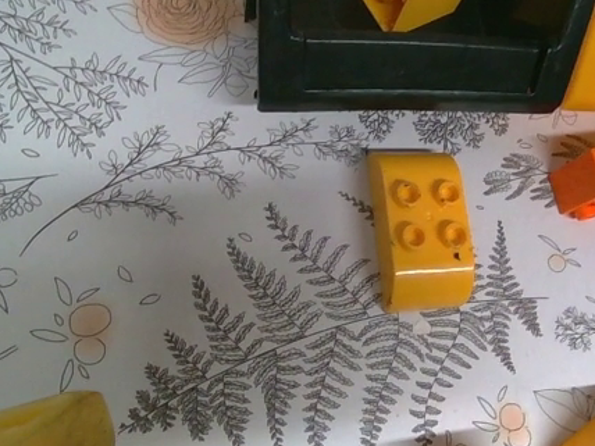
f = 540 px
Query: Moving the black bin @ (394, 75) the least distance sideways to touch a side border, which border, right or left, would it touch?
A) right
B) left
Result: A
Query: Cropping away the half of the image with the part of the black bin @ (394, 75), which half would be kept, right or left?
A) right
B) left
Result: B
